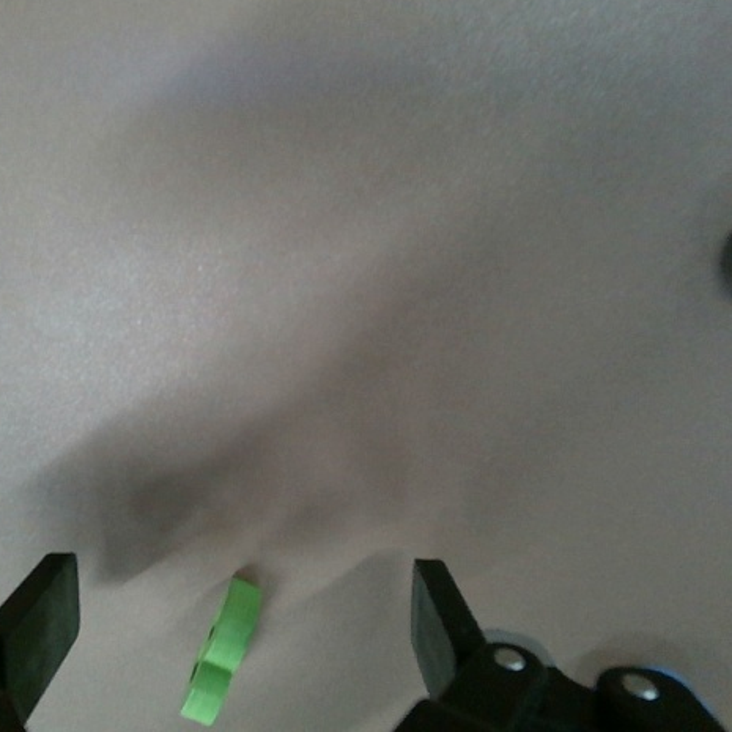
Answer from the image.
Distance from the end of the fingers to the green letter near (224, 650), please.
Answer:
The gap is 2 cm.
